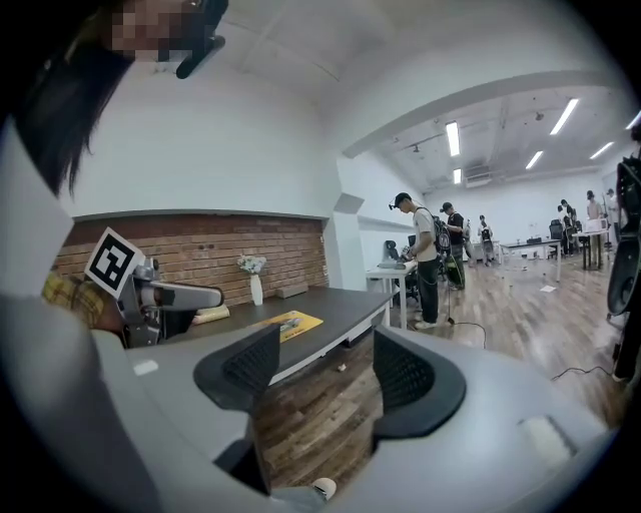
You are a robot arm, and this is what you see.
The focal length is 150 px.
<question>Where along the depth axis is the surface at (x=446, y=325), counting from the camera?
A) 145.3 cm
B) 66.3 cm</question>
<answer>A)</answer>
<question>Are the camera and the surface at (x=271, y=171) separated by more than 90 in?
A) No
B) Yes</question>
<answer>A)</answer>
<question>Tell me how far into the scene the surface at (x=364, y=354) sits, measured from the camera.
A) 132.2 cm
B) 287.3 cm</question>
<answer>A)</answer>
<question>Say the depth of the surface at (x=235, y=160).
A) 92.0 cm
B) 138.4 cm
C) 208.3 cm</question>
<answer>A)</answer>
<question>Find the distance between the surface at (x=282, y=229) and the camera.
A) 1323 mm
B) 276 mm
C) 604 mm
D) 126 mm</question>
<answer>A)</answer>
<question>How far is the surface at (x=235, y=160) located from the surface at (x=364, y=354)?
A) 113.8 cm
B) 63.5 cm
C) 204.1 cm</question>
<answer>C)</answer>
